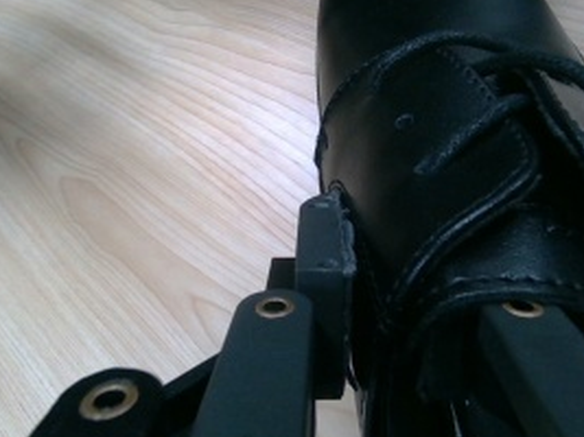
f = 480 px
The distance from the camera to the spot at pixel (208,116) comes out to 0.265 m.
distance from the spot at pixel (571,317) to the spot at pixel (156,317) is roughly 0.199 m
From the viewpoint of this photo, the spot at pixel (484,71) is 0.088 m away.
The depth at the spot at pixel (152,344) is 0.228 m.
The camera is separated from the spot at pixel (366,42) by 0.127 m.
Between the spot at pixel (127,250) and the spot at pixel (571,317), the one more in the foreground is the spot at pixel (571,317).
